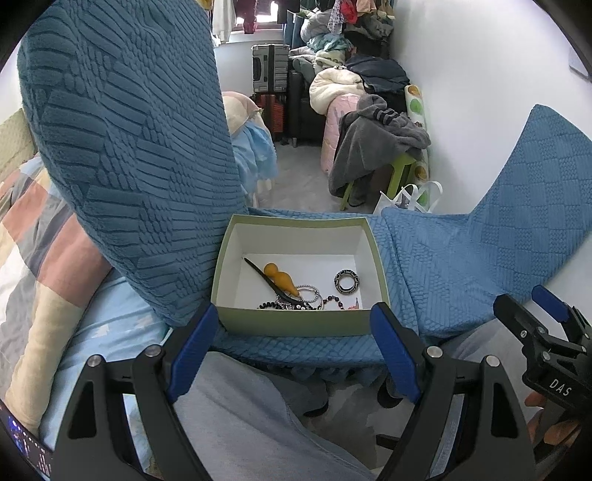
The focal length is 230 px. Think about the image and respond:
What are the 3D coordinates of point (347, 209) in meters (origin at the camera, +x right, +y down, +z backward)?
(0.286, -0.185, -1.173)

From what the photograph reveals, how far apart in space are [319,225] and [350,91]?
102.5cm

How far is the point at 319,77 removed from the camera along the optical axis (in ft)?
3.813

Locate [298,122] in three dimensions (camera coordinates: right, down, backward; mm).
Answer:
(33, -890, -1503)

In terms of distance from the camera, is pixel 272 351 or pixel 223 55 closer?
pixel 272 351

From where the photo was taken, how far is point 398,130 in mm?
760

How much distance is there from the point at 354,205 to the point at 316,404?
2.994 ft

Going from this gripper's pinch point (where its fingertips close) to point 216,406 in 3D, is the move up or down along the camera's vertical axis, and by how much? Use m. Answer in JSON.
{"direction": "down", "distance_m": 0.130}

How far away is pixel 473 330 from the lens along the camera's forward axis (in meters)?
0.355

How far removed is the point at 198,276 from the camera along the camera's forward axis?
27.3 centimetres

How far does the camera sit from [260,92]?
137.9 centimetres

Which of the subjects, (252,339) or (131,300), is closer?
(131,300)

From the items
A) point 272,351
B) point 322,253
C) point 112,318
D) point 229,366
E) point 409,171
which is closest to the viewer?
point 112,318

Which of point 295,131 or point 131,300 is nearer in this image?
point 131,300

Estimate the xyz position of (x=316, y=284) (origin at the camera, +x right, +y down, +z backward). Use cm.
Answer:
(4.3, 7.4, -41.3)

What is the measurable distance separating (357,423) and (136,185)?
790 millimetres

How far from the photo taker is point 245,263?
1.430 feet

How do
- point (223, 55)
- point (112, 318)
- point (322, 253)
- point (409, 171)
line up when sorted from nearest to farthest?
point (112, 318) → point (322, 253) → point (409, 171) → point (223, 55)

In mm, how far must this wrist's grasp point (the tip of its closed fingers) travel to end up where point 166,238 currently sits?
158

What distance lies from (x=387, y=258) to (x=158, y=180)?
0.439m

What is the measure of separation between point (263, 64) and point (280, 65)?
0.117 metres

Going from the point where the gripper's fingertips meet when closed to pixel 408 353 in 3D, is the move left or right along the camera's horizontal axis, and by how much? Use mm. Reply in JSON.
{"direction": "right", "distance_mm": 44}

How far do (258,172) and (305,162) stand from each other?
0.853 m

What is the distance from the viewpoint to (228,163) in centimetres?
39.6

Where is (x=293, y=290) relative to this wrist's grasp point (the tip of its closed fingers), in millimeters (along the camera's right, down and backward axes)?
(1, 44, -254)

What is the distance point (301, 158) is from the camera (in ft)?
5.103

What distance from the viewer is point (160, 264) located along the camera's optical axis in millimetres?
194
